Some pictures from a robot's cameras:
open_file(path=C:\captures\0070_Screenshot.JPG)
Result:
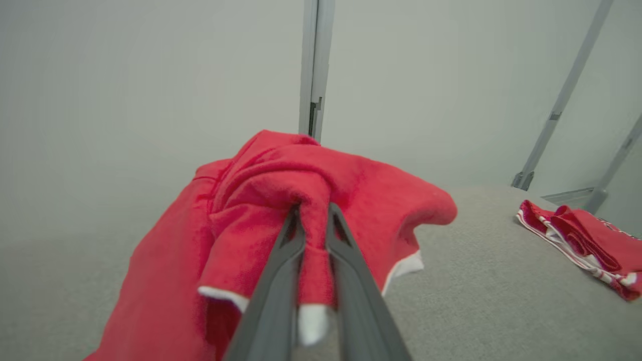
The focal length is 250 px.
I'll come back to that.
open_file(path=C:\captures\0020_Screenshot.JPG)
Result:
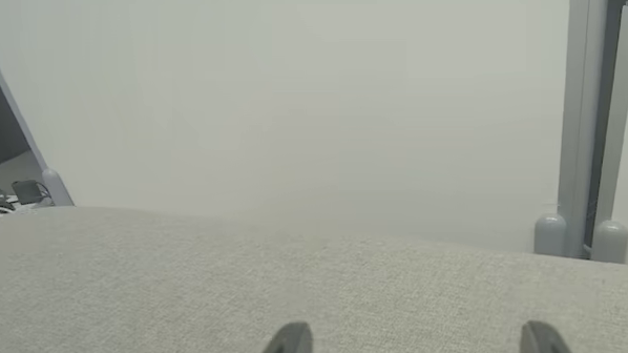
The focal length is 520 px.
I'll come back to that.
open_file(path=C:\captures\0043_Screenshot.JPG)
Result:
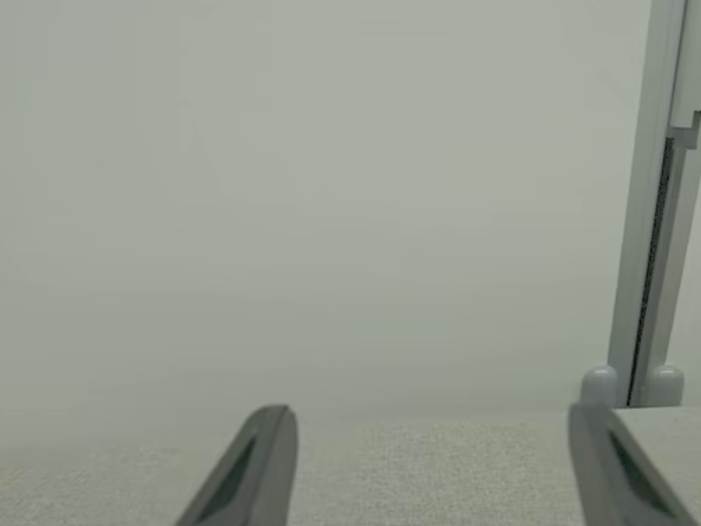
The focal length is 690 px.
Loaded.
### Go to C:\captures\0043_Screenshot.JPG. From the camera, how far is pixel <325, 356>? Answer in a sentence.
The camera is 74.0 cm from pixel <325, 356>.

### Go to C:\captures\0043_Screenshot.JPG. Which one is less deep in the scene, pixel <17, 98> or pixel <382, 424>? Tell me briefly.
Closer: pixel <382, 424>

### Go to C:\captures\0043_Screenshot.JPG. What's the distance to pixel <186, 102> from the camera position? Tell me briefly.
67.0 cm from the camera.

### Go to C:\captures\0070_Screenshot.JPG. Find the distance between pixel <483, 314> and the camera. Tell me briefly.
Roughly 26.0 cm from the viewpoint.

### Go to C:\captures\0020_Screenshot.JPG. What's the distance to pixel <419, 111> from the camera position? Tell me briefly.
67.2 cm.

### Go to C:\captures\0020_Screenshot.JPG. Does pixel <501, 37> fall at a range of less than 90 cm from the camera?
Yes

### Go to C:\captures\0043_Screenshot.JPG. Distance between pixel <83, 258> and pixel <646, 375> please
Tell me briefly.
~60.3 cm

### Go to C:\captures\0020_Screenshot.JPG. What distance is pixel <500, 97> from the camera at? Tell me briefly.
Approximately 60.7 cm.

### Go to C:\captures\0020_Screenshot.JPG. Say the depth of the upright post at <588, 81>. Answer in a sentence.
The depth is 55.2 cm.

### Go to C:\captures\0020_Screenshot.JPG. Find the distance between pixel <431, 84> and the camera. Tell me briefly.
Maybe 65.1 cm.

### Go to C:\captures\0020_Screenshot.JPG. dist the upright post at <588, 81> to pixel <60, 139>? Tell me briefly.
Around 95.1 cm.

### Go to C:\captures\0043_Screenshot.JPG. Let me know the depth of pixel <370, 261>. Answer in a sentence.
It's about 70.5 cm away.

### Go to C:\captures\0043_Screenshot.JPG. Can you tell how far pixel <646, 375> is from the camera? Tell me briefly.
Around 72.5 cm.

